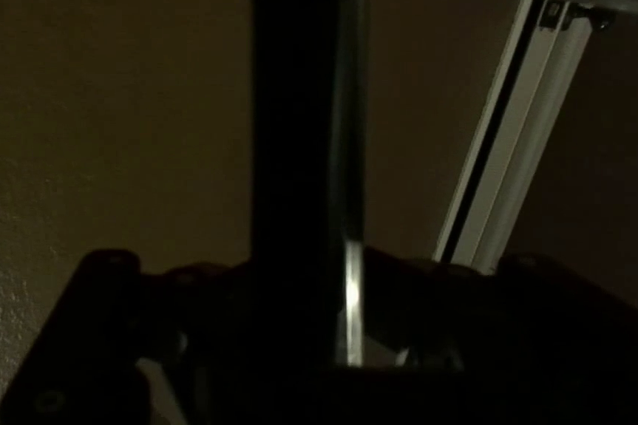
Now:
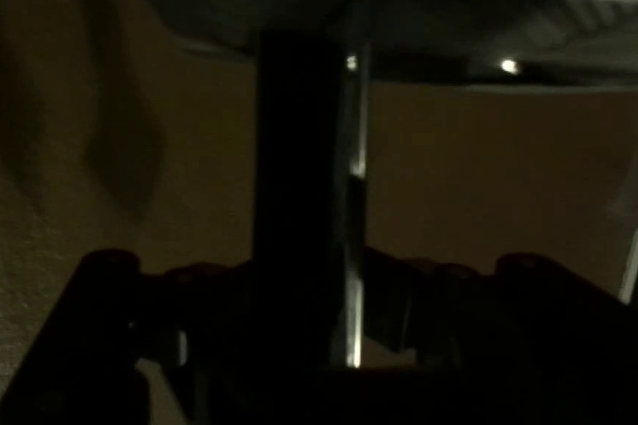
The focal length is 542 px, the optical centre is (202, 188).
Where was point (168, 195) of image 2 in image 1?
out of view
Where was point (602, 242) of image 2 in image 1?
[466, 74]
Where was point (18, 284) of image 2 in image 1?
out of view
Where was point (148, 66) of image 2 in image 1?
out of view
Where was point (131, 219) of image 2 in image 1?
out of view
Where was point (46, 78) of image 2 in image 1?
out of view
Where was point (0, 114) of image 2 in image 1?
out of view
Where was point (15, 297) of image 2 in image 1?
out of view
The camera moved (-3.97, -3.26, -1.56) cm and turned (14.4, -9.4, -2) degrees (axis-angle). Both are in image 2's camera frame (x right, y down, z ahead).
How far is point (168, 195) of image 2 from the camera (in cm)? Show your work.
Same point in image 1: out of view, so can't triangulate
Depth ≈ 26.9 cm
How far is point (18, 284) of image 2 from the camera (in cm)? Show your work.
Same point in image 1: out of view, so can't triangulate
Depth ≈ 23.3 cm
